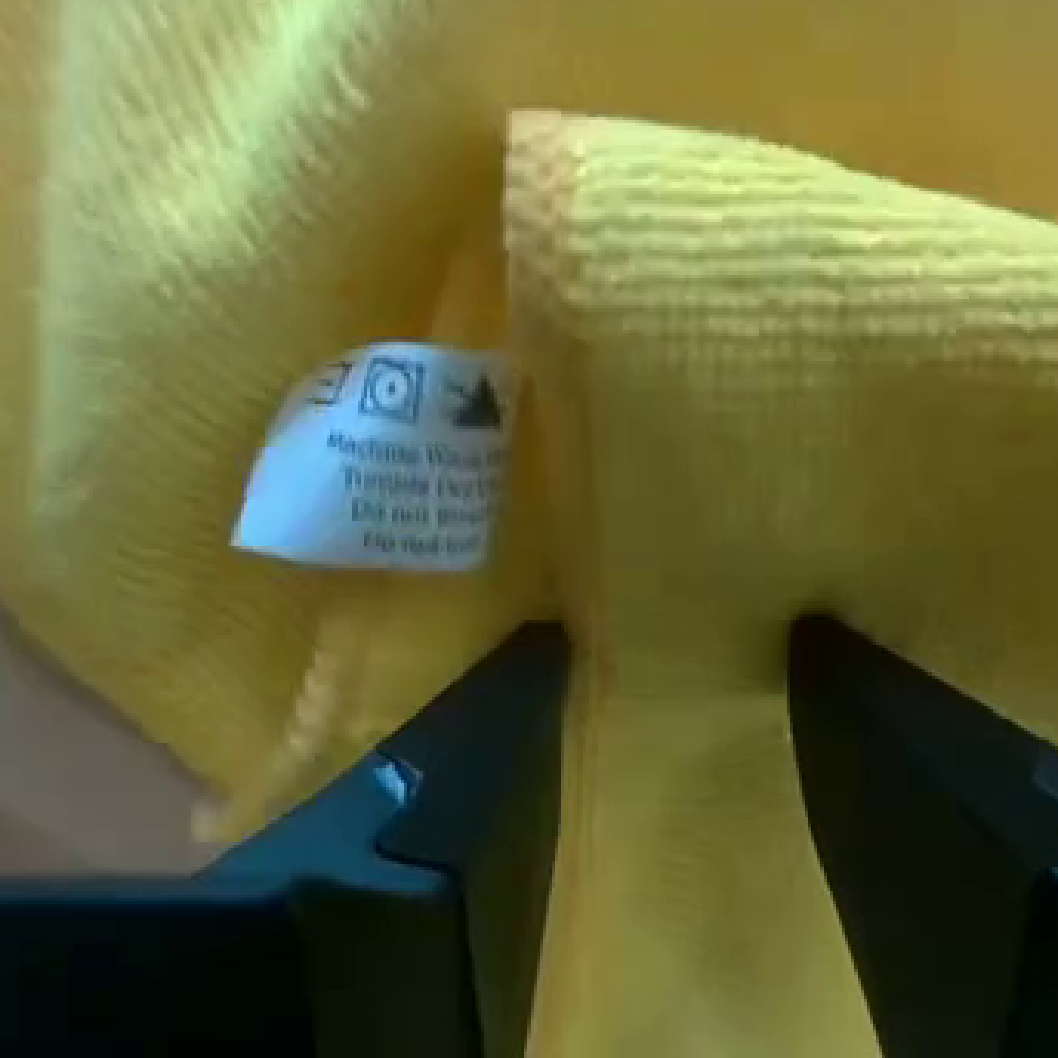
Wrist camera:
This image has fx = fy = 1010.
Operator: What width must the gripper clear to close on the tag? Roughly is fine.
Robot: Just about 22 millimetres.
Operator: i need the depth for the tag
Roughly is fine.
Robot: Looks like 89 millimetres.
